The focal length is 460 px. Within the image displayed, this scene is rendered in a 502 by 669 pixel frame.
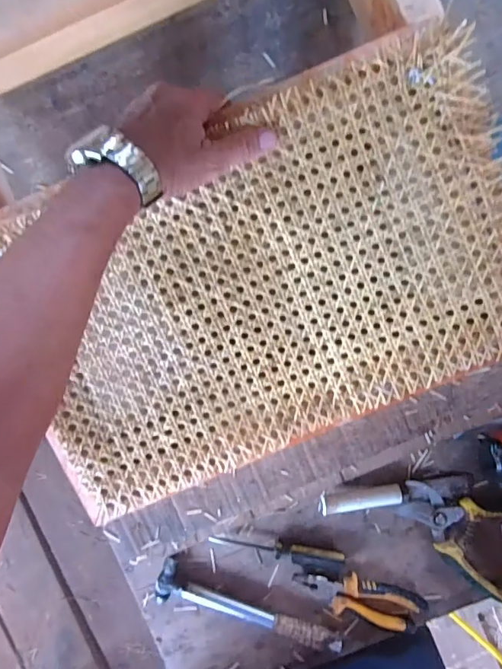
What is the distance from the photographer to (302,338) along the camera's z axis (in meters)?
0.439

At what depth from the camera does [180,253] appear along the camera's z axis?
1.419 ft

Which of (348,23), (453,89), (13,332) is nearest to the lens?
(13,332)

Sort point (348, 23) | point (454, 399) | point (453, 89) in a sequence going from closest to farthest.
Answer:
point (453, 89), point (454, 399), point (348, 23)

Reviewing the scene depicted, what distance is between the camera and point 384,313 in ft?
1.404

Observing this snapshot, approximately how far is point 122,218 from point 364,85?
23.7 centimetres

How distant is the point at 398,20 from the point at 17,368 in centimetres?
41.3

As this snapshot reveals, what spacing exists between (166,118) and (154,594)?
0.535 m

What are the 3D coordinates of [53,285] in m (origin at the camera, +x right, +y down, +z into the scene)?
(-0.122, -0.031, 0.292)

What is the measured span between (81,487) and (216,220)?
289mm

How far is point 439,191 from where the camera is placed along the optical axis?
1.339 ft

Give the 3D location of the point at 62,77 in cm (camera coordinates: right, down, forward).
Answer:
(-21.9, -30.0, 55.2)

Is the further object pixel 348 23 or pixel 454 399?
pixel 348 23

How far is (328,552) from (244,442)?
8.55 inches

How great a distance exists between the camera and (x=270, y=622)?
21.67 inches

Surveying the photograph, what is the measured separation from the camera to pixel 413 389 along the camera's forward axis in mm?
430

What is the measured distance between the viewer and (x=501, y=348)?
0.421 metres

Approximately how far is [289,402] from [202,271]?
0.152 meters

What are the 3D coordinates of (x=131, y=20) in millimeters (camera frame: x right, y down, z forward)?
(-101, -268, 401)

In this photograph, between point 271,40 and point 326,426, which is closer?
point 326,426

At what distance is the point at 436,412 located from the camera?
46.5 cm

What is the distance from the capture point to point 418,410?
465 mm

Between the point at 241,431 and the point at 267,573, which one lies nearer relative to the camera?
the point at 241,431
